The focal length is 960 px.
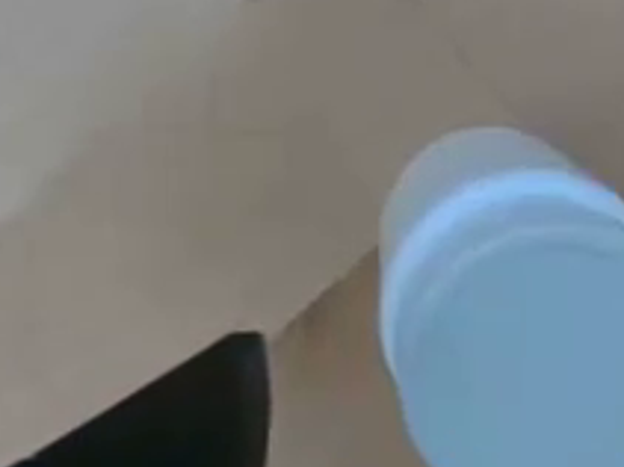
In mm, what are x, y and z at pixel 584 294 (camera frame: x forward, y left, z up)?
(109, -32, -7)

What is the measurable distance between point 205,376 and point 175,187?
0.093 meters

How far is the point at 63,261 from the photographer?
18.8 cm

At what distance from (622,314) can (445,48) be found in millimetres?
78

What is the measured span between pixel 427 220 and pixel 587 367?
1.14 inches

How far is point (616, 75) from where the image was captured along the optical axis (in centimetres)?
17.2

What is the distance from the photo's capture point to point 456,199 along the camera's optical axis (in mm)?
123

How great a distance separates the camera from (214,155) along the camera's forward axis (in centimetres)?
18.1

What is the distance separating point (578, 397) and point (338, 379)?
0.271 feet

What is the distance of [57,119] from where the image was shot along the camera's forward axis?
0.182 m

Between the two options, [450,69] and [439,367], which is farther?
[450,69]

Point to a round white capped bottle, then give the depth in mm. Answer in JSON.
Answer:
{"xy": [536, 335], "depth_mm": 111}

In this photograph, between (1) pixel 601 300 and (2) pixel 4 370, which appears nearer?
(1) pixel 601 300

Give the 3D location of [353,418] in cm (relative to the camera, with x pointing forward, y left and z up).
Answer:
(19.2, -0.9, -3.6)

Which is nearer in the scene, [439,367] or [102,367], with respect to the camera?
[439,367]

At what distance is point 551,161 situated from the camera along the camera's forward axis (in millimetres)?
162

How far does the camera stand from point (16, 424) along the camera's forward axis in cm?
19.6

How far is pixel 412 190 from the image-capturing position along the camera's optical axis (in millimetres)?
161
